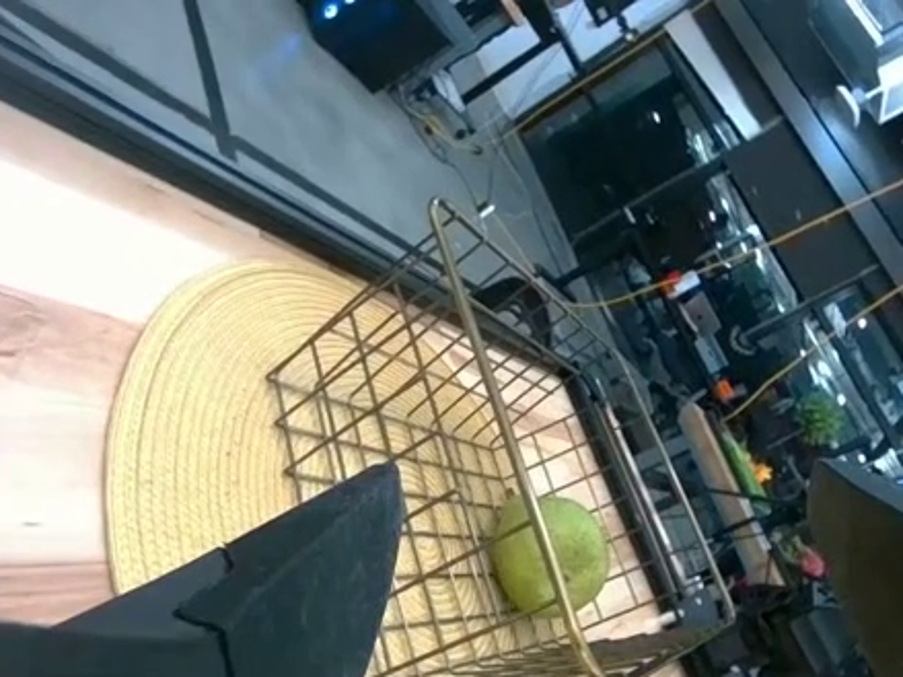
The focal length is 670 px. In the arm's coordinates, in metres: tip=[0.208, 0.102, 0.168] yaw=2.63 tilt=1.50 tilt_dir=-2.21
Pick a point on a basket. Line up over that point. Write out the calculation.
Basket: pixel (478, 443)
Spot straight below the gripper: left of the image
Offset right in the image: about 0.155 m
Offset up in the image: about 0.334 m
Image right, in the arm's axes = (cos(yaw), sin(yaw)) = (cos(2.63), sin(2.63)) = (-0.872, 0.490)
Image up, in the arm's axes = (-sin(yaw), cos(yaw)) = (-0.490, -0.872)
Move = offset right * image right + offset up * image up = 0.155 * (-0.872, 0.490) + 0.334 * (-0.490, -0.872) = (-0.299, -0.215) m
Target = tip + move = (0.208, 0.102) + (-0.299, -0.215) = (-0.091, -0.113) m
Length of the move = sqrt((-0.299)^2 + (-0.215)^2) = 0.368 m
Lined up to begin with (within 0.02 m)? 0.368 >= 0.02, so no
